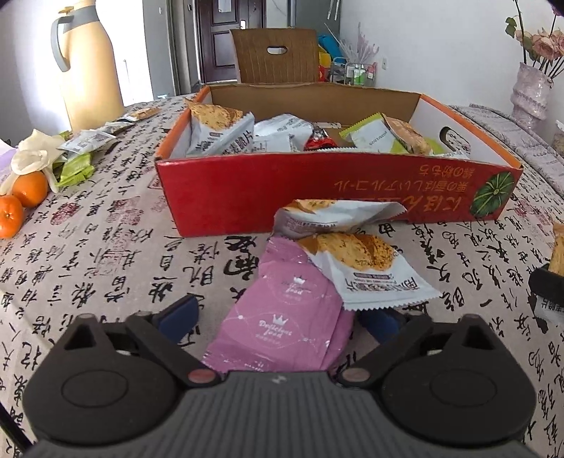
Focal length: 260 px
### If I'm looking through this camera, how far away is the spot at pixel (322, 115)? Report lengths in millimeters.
356 millimeters

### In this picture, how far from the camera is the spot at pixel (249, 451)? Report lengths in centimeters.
3.6 centimeters

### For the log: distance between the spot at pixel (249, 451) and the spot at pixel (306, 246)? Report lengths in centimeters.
12.8 centimeters

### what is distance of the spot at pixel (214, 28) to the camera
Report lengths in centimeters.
334.8 centimeters

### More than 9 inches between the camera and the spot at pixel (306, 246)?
no

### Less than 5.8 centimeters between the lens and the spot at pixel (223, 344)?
no

